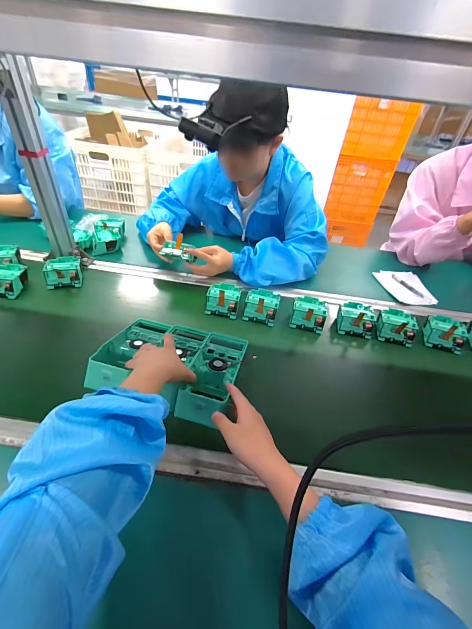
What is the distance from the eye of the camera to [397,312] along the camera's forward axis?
661 mm

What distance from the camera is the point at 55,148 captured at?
0.876m

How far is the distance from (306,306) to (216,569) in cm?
48.0

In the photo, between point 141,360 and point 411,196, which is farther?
point 411,196

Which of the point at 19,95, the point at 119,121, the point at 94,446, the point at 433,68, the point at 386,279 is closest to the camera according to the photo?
the point at 94,446

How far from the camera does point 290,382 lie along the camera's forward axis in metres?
0.621

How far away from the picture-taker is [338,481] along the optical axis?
0.420 m

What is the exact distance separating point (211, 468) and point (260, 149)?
2.220ft

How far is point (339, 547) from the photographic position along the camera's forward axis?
28.6 centimetres

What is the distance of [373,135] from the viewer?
1.606m

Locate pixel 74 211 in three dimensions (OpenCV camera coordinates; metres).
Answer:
(-0.554, -0.352, 1.011)

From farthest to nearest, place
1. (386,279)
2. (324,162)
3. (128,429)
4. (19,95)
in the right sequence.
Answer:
1. (324,162)
2. (386,279)
3. (19,95)
4. (128,429)

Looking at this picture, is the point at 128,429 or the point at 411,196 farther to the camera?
the point at 411,196

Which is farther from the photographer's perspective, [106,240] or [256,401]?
[106,240]

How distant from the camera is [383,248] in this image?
113.5 cm

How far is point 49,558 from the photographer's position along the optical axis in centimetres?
19.4

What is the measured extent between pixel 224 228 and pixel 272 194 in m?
0.187

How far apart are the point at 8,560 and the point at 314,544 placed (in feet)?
0.850

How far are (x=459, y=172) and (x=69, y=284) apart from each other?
1.085 m

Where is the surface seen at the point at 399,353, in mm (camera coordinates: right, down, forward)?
(342, 82, 620)

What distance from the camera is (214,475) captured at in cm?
41.3

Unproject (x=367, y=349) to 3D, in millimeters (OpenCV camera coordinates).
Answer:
(280, 74, 630)

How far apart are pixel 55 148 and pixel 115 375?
31.18 inches
